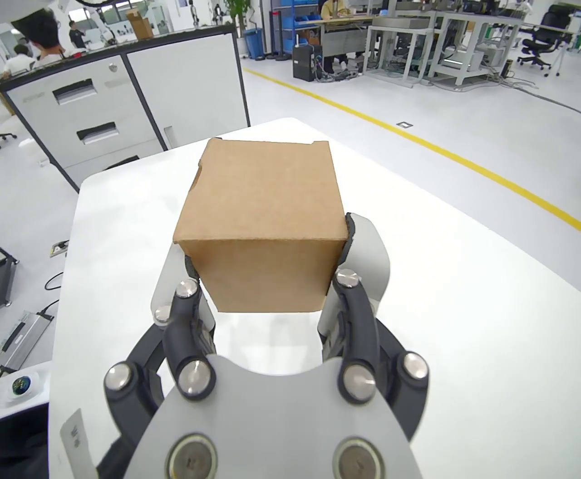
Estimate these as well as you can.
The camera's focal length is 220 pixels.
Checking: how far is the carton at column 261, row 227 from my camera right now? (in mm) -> about 98 mm
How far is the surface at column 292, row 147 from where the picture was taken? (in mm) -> about 136 mm
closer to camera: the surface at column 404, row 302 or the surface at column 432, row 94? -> the surface at column 404, row 302
